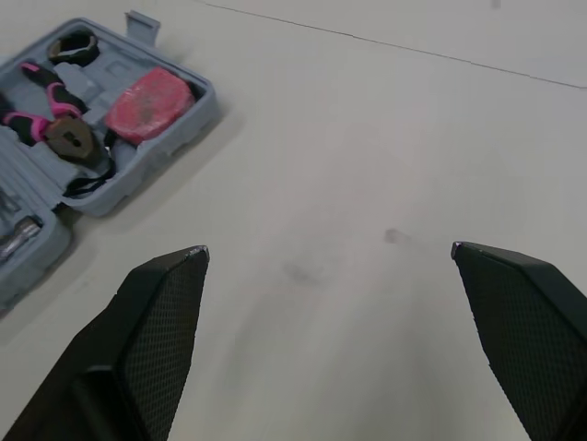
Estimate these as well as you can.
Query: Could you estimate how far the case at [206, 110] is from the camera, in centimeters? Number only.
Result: 23.6
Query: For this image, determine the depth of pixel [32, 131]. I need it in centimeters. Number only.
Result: 24.8
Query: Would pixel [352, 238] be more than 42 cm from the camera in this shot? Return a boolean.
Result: false
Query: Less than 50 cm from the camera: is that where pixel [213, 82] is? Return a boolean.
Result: true
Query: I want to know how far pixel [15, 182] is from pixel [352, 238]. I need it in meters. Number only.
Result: 0.211
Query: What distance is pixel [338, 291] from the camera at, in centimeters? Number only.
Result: 17.0
